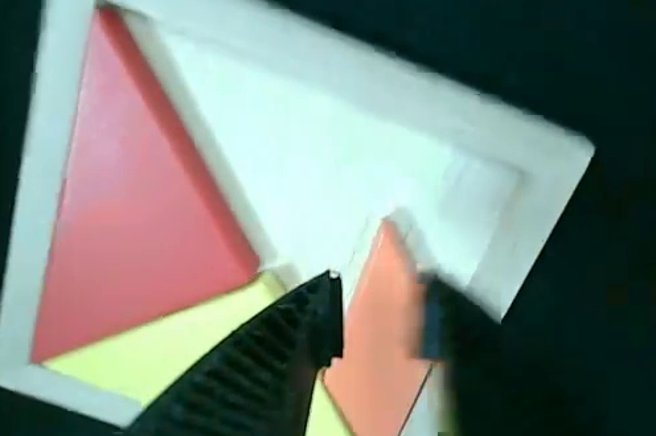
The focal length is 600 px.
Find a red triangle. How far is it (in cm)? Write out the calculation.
Location: (132, 196)
Edge pixels: (62, 183), (233, 215)
Apparent size = √((233 - 62)² + (215 - 183)²) = 174 px
Actual size ≈ 4.3 cm
Depth = focal length · actual size / apparent size = 600 · 4.3 / 174 = 14.8 cm
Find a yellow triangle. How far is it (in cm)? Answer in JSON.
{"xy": [185, 332], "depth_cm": 16.4}
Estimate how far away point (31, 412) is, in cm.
17.7
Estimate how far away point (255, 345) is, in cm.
10.7
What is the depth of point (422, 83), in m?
0.138
